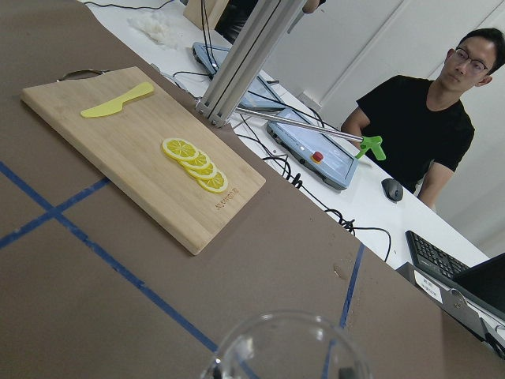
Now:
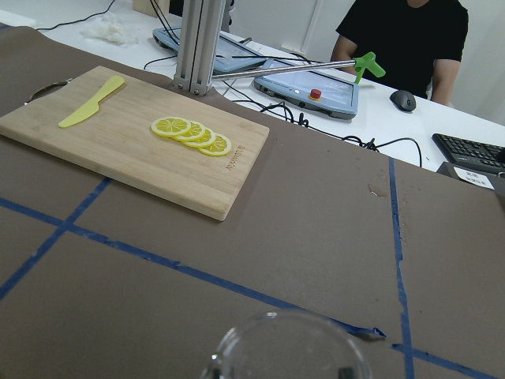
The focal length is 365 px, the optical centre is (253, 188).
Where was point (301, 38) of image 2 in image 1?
[323, 92]
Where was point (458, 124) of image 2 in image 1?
[433, 228]
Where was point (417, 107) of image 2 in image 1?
[403, 200]
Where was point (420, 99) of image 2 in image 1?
[407, 193]
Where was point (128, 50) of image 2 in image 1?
[164, 53]
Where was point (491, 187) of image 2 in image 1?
[440, 301]
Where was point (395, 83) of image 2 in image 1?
[390, 171]
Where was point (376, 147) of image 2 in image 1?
[353, 228]
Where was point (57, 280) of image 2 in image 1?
[29, 263]
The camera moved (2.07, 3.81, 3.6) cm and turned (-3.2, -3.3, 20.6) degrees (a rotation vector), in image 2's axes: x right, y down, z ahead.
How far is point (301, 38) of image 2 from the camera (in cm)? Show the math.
Same point in image 1: (323, 92)
Lens distortion: small
Without the rotation = (323, 92) rotated by (3.2, 3.3, -20.6) degrees = (303, 46)
Shift in y = 46 − 38 = 8 px, too small to triangulate
Estimated depth ≈ 245.0 cm
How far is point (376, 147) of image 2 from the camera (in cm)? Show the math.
Same point in image 1: (353, 228)
Lens distortion: small
Without the rotation = (353, 228) rotated by (3.2, 3.3, -20.6) degrees = (380, 166)
Shift in y = 166 − 147 = 19 px
Pixels from centre = 166 − 188 = -22 px
Depth = (focal length × move down − pixels from centre × move ahead) / shift = (365 × 3.81 − (-22) × 3.6) / 19 = (1390.65 − (-79.2)) / 19 = 1469.85 / 19 = 77.4 cm
